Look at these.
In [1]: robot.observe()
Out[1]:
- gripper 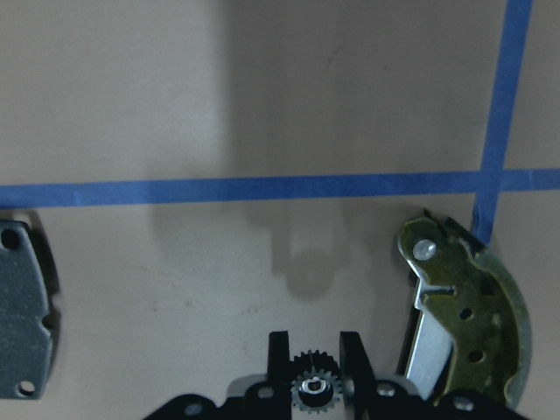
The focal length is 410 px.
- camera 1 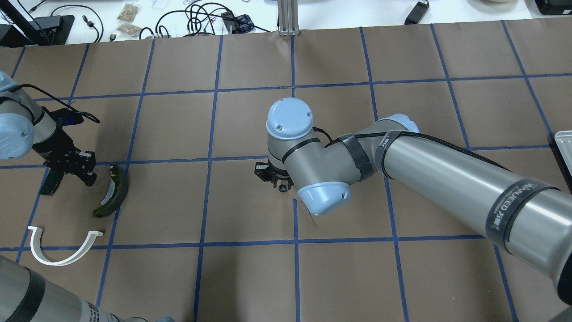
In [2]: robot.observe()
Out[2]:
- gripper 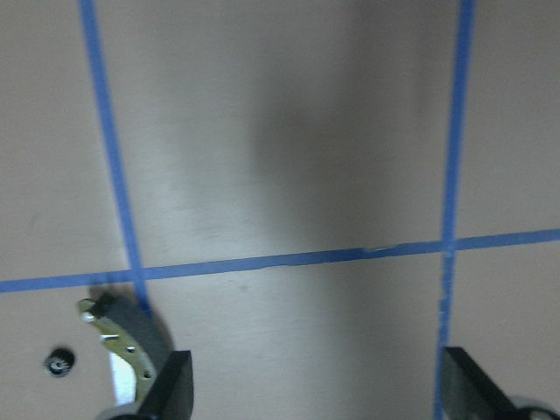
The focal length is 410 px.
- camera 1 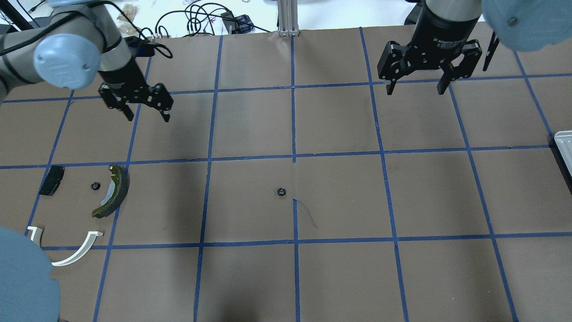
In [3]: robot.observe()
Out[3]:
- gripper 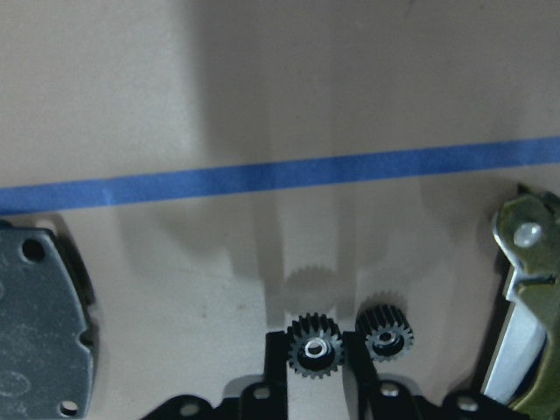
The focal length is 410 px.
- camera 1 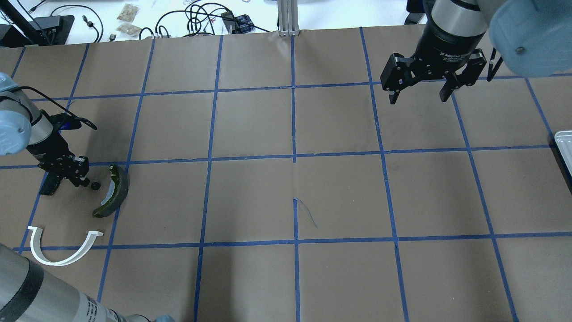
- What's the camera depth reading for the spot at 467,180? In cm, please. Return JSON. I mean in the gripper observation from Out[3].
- {"result_cm": 14.4}
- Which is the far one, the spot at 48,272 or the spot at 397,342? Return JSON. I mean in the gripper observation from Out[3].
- {"result": "spot at 397,342"}
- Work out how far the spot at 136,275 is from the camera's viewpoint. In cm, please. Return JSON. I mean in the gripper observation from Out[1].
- {"result_cm": 17.7}
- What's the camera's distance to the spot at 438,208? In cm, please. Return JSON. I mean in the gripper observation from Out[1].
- {"result_cm": 17.7}
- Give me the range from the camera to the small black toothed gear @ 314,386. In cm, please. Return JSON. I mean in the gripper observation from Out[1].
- {"result_cm": 15.8}
